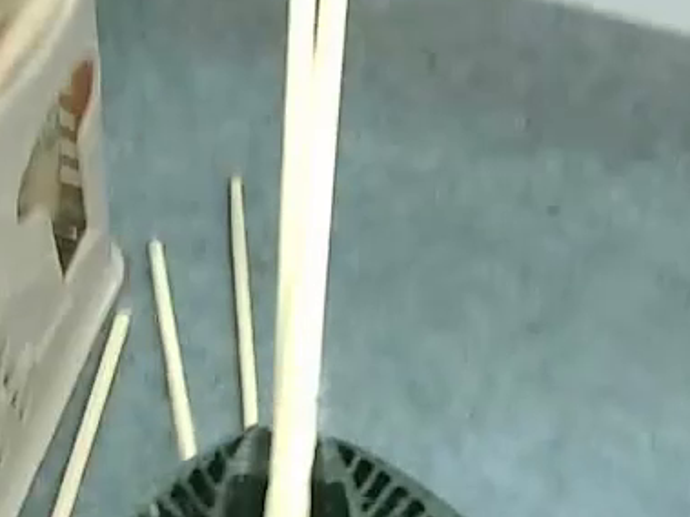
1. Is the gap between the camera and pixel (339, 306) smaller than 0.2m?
no
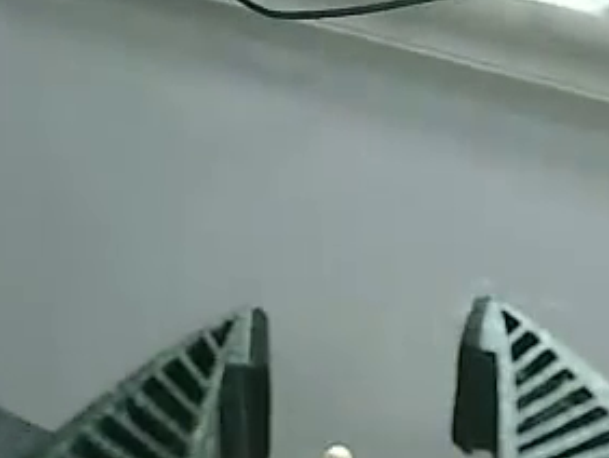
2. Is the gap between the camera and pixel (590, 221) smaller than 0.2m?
no
